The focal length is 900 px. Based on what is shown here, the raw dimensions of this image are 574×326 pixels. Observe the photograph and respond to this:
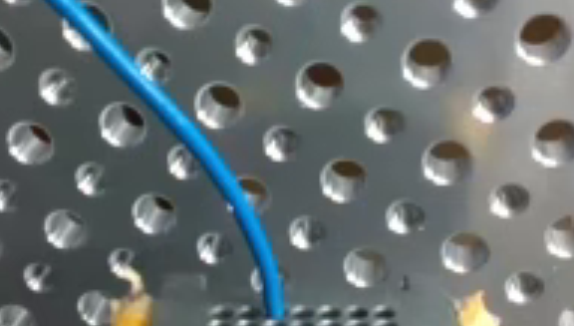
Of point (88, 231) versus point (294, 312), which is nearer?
point (294, 312)

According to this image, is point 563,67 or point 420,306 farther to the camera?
point 563,67

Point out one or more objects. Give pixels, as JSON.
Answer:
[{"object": "blue cable", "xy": [103, 49]}]

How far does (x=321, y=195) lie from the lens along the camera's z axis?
178mm

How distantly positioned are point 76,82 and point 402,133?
0.207ft

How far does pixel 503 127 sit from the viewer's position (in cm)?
16.7

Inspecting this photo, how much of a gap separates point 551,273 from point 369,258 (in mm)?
36

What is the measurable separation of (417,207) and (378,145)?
0.055 ft

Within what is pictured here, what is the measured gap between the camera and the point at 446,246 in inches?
7.13

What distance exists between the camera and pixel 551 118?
16.5 centimetres

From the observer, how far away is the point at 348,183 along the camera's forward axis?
0.181 m

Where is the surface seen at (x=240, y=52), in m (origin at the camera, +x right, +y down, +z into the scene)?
(-0.009, -0.020, 0.168)

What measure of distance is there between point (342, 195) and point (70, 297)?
6.5cm

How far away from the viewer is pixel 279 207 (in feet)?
0.591

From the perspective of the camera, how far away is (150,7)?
16.6 cm

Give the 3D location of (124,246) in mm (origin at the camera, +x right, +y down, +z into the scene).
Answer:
(-34, 18, 189)

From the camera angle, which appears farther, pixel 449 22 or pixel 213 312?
pixel 449 22

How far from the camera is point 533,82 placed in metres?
0.163
